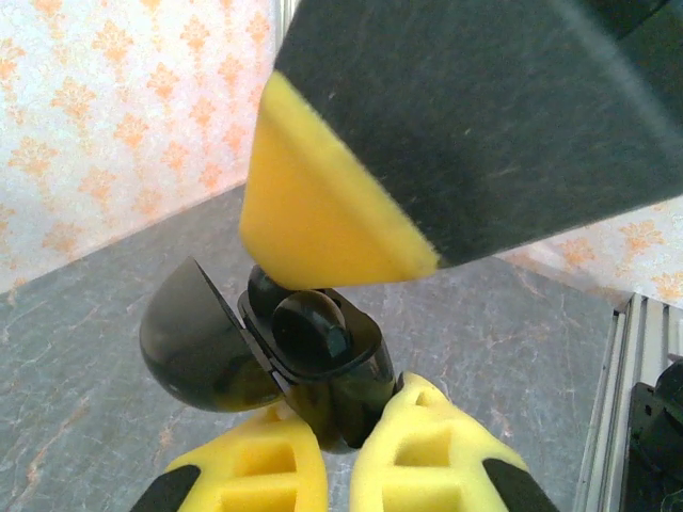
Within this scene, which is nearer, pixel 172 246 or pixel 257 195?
pixel 257 195

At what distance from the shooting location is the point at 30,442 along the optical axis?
0.404m

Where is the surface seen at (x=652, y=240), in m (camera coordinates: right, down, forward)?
(0.484, -0.025, 0.636)

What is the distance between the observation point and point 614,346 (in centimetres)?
58.5

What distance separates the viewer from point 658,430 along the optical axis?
0.419 metres

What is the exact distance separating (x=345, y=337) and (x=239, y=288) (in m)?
0.556

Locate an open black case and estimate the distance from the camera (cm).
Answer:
[342, 393], 7.2 cm

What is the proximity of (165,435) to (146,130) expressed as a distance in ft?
1.568

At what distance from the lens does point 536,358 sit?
54.7cm

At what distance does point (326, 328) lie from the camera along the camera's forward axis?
0.073m

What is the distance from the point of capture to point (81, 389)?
0.455 meters

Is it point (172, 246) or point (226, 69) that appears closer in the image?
point (172, 246)

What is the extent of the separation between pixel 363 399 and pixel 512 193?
0.044 metres

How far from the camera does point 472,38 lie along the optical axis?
1.88 inches

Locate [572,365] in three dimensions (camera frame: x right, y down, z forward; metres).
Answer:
(0.308, 0.141, 0.544)

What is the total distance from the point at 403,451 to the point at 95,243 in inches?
28.32

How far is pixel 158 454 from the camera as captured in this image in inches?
15.94

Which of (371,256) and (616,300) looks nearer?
(371,256)
